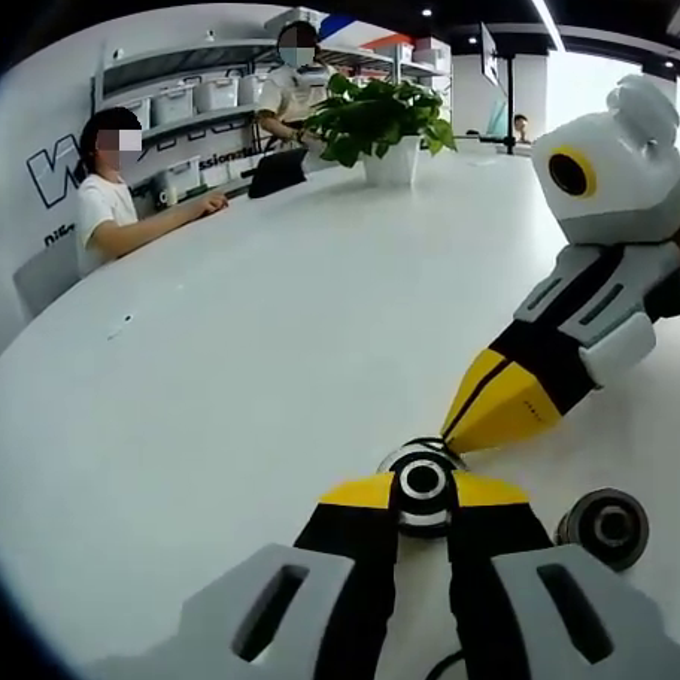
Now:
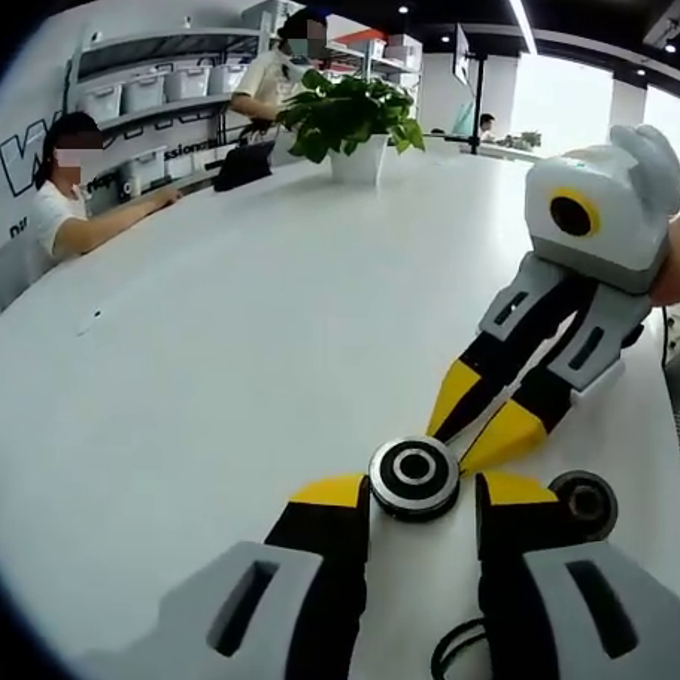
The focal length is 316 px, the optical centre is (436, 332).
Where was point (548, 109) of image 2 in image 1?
[580, 106]
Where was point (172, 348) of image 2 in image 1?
[196, 350]
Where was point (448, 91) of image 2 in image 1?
[479, 93]
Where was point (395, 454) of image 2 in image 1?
[403, 465]
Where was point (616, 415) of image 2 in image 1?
[654, 424]
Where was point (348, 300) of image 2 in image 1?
[374, 302]
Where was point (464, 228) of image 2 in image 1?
[498, 227]
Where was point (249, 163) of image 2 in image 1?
[281, 169]
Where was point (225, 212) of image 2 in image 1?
[260, 217]
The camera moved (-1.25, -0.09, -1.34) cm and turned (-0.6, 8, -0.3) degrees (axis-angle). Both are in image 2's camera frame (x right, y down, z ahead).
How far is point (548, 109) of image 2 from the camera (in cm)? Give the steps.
Match in image 1: (580, 106)
Lens distortion: too large to triangulate
Estimated depth ~ 378.2 cm
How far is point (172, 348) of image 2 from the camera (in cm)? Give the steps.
Match in image 1: (196, 350)
Lens distortion: too large to triangulate
Estimated depth ~ 20.0 cm
